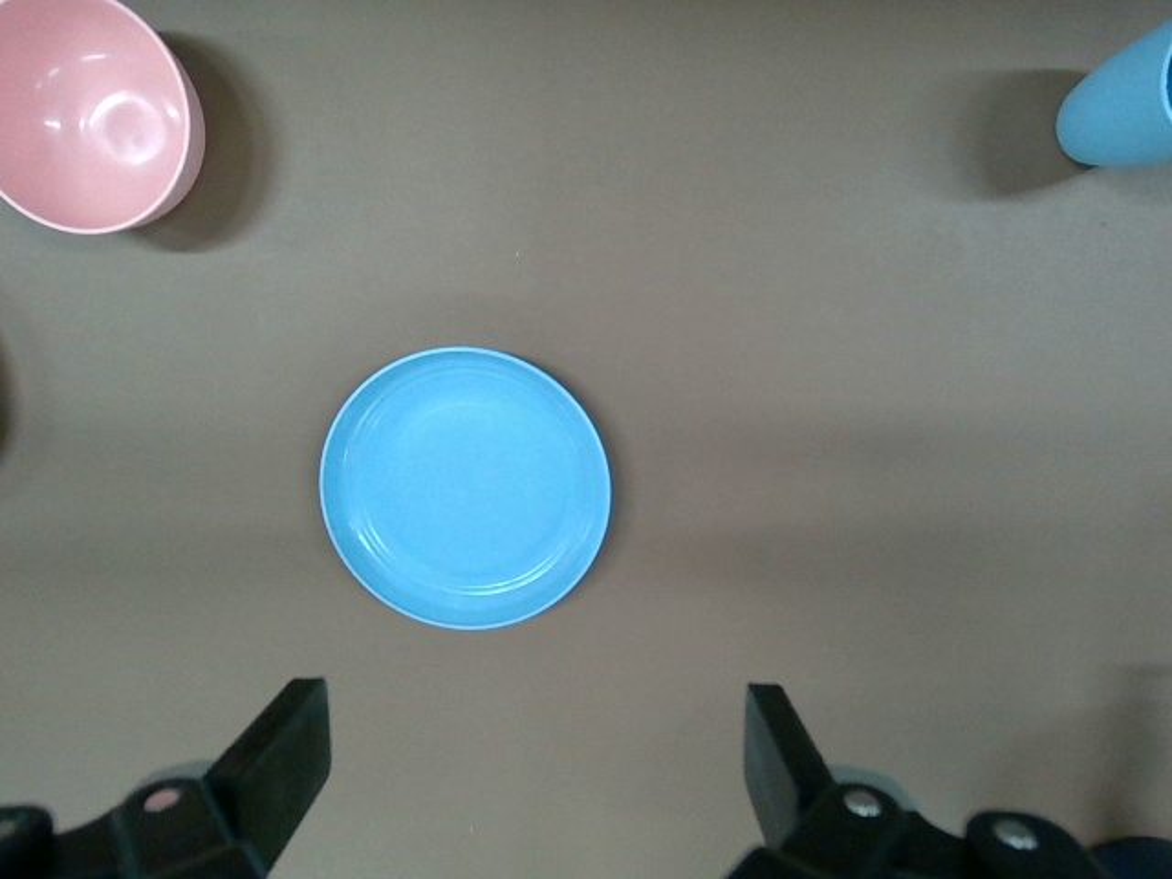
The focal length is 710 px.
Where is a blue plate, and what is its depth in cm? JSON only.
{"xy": [466, 475], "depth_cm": 50.2}
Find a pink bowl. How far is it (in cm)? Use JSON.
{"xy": [99, 105], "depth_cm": 44.9}
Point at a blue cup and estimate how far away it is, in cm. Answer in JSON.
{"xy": [1117, 114], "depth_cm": 39.4}
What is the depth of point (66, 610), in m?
0.53
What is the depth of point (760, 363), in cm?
48.6
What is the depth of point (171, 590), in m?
0.53
